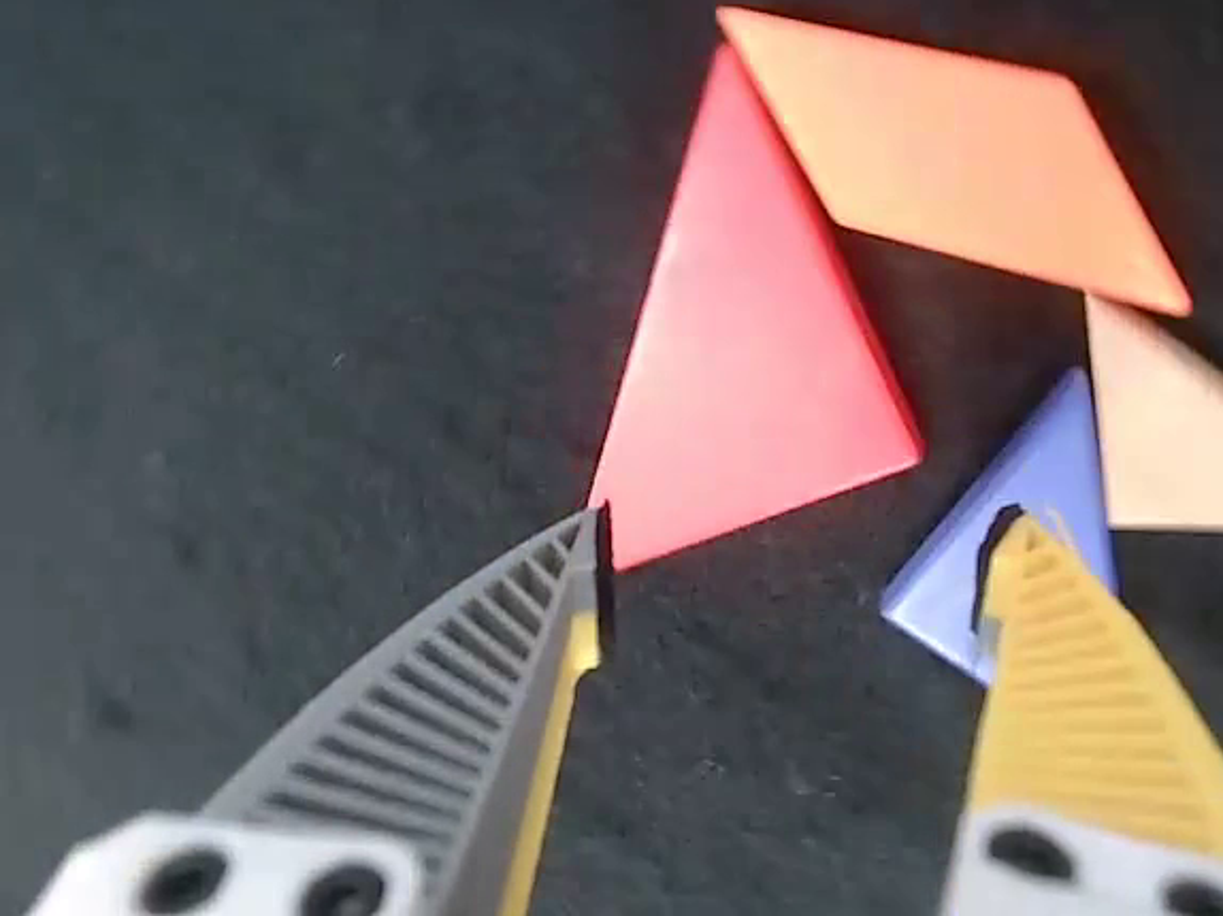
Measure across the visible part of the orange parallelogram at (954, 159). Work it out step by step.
Real size ~ 2.6 cm
Edges: (931, 249), (982, 58)
Size in the image = sqrt((982 - 931)**2 + (249 - 58)**2) = 198 px
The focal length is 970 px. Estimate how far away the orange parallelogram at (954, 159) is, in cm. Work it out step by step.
Distance from the camera = focal length * real size / size in the image = 970 * 2.6 / 198 = 12.7 cm
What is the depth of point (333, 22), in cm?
17.1
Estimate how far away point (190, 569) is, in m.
0.220
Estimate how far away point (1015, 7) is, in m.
0.130
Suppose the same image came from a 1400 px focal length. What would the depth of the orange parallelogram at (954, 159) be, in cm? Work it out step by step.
Distance from the camera = focal length * real size / size in the image = 1400 * 2.6 / 198 = 18.4 cm
